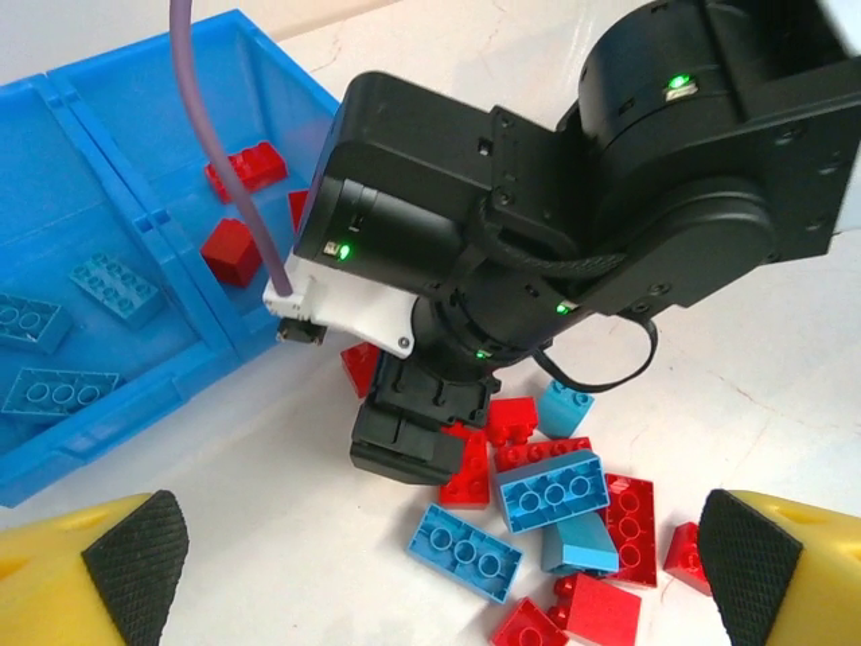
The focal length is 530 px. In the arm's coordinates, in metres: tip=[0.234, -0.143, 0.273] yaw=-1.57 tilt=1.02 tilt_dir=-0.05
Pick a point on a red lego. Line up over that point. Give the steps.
Red lego: at (232, 255)
Spot straight below the gripper: (407, 618)
Gap right in the picture ≈ -0.136 m
Gap up in the picture ≈ 0.238 m
Picture right, in the arm's axes = (cos(yaw), sin(yaw)) = (cos(-1.57), sin(-1.57)) = (0.001, -1.000)
Picture up, in the arm's axes = (-sin(yaw), cos(yaw)) = (1.000, 0.001)
Move = gap right × picture right + gap up × picture up = -0.136 × (0.001, -1.000) + 0.238 × (1.000, 0.001) = (0.238, 0.136) m
Goal = tip + move = (0.234, -0.143) + (0.238, 0.136) = (0.472, -0.007) m
Length of the move = √(0.238² + 0.136²) = 0.274 m
Lined up to begin with (within 0.02 m)? 0.274 ≥ 0.02, so no
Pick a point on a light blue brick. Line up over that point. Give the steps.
Light blue brick: at (455, 548)
Spot straight below the gripper: (407, 618)
Gap right in the picture ≈ 0.028 m
Gap up in the picture ≈ 0.036 m
Picture right, in the arm's axes = (cos(yaw), sin(yaw)) = (cos(-1.57), sin(-1.57)) = (0.001, -1.000)
Picture up, in the arm's axes = (-sin(yaw), cos(yaw)) = (1.000, 0.001)
Move = gap right × picture right + gap up × picture up = 0.028 × (0.001, -1.000) + 0.036 × (1.000, 0.001) = (0.036, -0.028) m
Goal = tip + move = (0.234, -0.143) + (0.036, -0.028) = (0.270, -0.171) m
Length of the move = √(0.036² + (-0.028)²) = 0.046 m
Lined up to begin with (within 0.02 m)? 0.046 ≥ 0.02, so no
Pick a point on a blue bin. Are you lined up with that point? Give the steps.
Blue bin: at (121, 93)
Spot straight below the gripper: (407, 618)
Gap right in the picture ≈ -0.227 m
Gap up in the picture ≈ 0.347 m
Picture right, in the arm's axes = (cos(yaw), sin(yaw)) = (cos(-1.57), sin(-1.57)) = (0.001, -1.000)
Picture up, in the arm's axes = (-sin(yaw), cos(yaw)) = (1.000, 0.001)
Move = gap right × picture right + gap up × picture up = -0.227 × (0.001, -1.000) + 0.347 × (1.000, 0.001) = (0.347, 0.227) m
Goal = tip + move = (0.234, -0.143) + (0.347, 0.227) = (0.581, 0.084) m
Length of the move = √(0.347² + 0.227²) = 0.415 m
Lined up (within 0.02 m)? 0.415 ≥ 0.02, so no
